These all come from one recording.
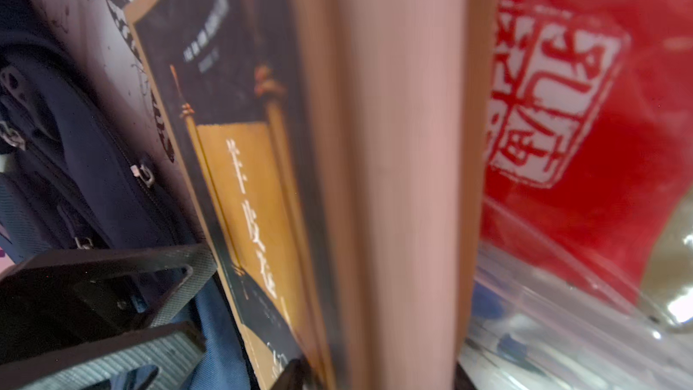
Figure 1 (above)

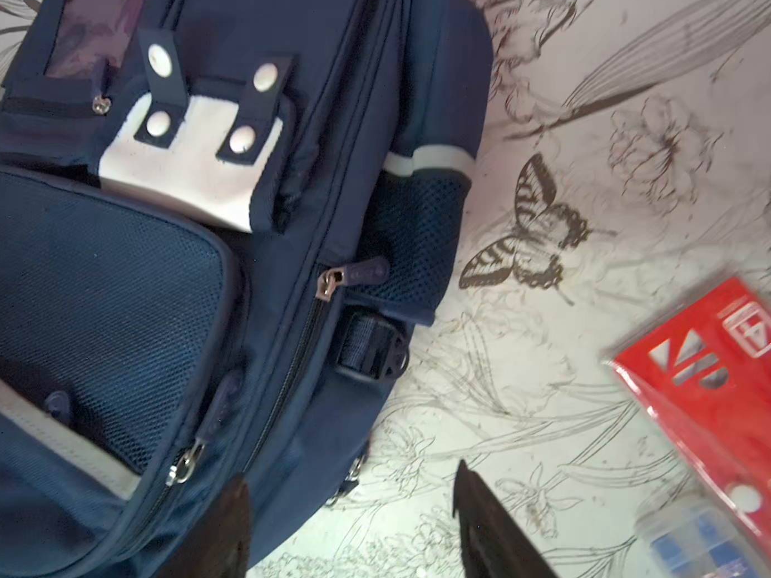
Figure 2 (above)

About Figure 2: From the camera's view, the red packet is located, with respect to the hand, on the right.
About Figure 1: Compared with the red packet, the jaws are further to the left in the image.
